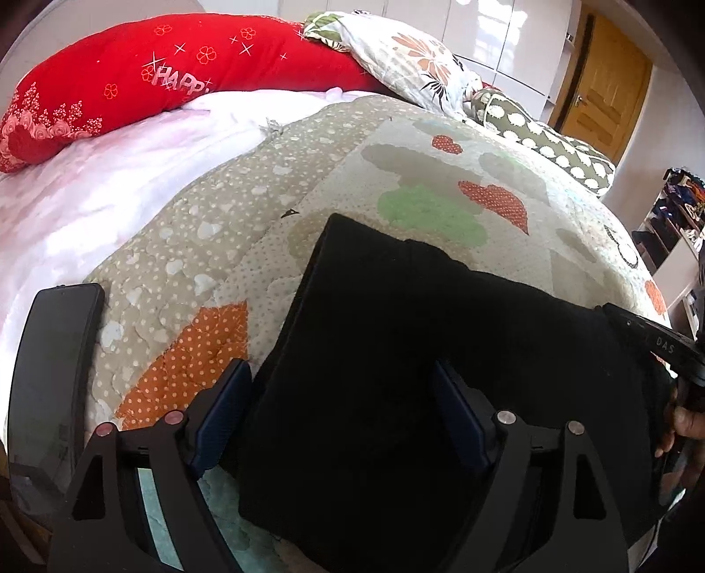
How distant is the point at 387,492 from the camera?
8.5cm

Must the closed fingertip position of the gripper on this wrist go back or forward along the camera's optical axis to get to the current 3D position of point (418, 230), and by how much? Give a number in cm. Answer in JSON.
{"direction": "forward", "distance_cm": 6.6}

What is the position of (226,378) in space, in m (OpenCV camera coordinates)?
(-0.043, 0.034, 0.094)

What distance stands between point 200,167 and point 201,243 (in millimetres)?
115

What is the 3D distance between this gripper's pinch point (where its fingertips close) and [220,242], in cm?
10.6

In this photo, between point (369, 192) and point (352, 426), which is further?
point (369, 192)

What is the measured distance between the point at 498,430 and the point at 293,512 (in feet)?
0.252

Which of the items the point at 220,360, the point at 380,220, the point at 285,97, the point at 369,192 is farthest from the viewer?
the point at 285,97

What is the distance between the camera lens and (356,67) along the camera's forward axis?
0.451 metres

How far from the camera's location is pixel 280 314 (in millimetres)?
139

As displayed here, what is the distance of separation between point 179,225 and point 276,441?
0.161 metres

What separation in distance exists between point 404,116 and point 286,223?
1.140 ft

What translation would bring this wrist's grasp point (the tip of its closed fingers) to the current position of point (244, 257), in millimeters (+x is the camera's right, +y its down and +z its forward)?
(-58, -54, 28)

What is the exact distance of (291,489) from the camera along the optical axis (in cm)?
8.0

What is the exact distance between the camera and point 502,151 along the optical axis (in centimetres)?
36.5

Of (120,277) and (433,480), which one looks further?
(120,277)

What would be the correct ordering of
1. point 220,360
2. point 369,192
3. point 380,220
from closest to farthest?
point 220,360
point 380,220
point 369,192

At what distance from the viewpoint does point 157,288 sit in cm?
13.6

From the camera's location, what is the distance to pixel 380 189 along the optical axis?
227 millimetres

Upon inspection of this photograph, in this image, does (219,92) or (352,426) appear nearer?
(352,426)

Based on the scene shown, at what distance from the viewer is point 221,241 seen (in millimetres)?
165

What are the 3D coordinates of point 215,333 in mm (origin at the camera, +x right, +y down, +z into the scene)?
(-62, 23, 126)

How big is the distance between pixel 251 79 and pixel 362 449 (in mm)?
596

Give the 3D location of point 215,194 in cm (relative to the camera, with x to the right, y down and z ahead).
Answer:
(-10.1, -7.7, 19.6)

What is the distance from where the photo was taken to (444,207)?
22.4cm

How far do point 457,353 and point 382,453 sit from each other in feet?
0.178

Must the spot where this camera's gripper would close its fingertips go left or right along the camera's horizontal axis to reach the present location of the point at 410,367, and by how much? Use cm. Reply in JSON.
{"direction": "right", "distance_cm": 3.0}
